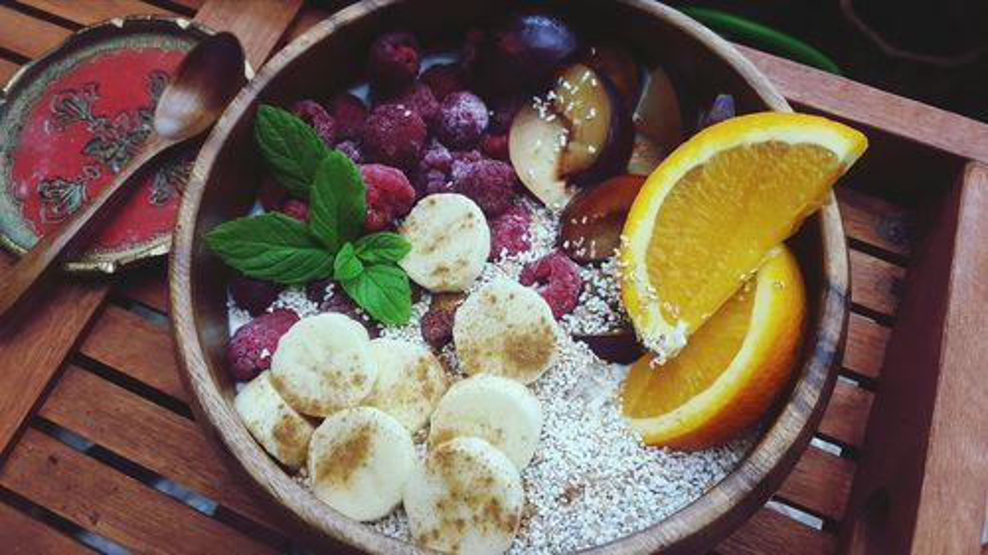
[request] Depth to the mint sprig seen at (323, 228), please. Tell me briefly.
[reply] Somewhere near 16.5 inches.
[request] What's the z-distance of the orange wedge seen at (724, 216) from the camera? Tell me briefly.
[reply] Estimated at 15.7 inches.
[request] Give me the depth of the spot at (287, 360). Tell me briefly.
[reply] It's roughly 15.9 inches from the lens.
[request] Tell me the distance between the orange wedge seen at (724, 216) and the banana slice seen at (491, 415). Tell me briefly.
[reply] It's about 3.2 inches.
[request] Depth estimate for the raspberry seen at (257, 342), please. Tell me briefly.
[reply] The camera is 16.2 inches from the raspberry seen at (257, 342).
